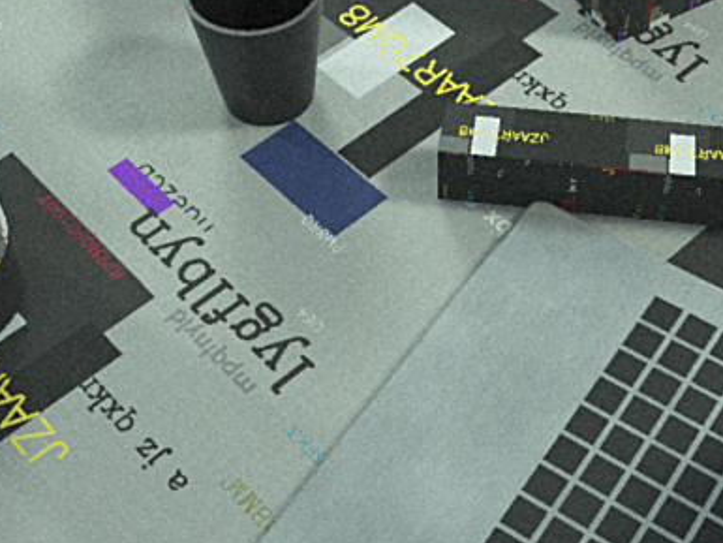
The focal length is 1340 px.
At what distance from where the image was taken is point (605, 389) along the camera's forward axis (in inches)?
25.47

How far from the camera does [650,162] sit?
0.69 m

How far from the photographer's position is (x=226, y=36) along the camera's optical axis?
0.70 metres

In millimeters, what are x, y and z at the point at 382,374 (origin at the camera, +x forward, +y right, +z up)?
(674, 10, -52)

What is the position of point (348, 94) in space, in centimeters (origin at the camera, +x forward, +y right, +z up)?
(78.8, -0.8, 10.4)

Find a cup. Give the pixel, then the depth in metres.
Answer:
(250, 0), 0.771 metres

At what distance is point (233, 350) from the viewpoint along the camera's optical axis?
68.7 centimetres

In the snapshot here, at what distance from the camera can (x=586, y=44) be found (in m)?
0.80

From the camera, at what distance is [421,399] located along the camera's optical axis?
65.0cm

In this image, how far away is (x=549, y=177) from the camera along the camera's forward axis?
2.319 feet

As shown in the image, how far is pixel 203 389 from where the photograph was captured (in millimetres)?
674
